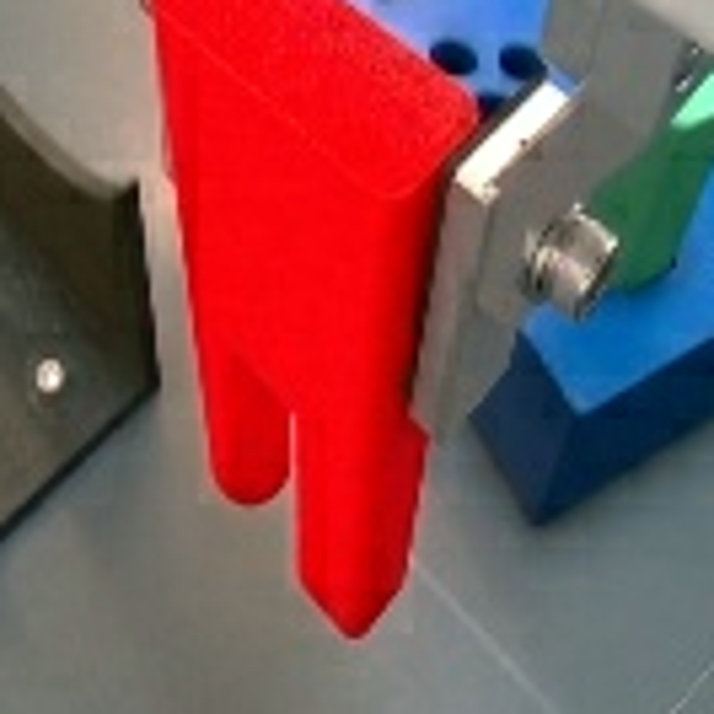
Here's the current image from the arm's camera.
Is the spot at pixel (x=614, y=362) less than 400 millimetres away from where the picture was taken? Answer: yes
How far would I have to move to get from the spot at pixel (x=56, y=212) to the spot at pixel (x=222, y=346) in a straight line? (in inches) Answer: 6 inches
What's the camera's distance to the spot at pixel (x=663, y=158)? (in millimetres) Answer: 248 millimetres
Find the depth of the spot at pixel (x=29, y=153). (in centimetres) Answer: 28 centimetres
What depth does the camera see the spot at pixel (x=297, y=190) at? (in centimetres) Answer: 12 centimetres
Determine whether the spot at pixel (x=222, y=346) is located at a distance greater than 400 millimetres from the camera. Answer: no
